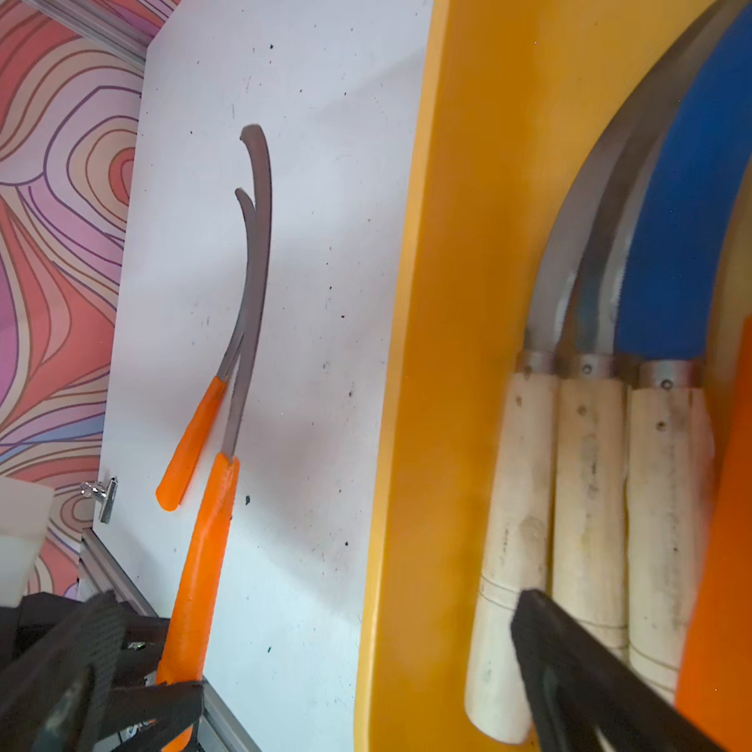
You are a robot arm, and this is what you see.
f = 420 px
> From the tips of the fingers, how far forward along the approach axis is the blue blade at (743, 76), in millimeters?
104 millimeters
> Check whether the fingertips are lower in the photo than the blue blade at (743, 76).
Yes
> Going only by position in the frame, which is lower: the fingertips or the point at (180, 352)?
The fingertips
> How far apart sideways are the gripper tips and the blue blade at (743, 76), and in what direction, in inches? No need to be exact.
Right 5 inches
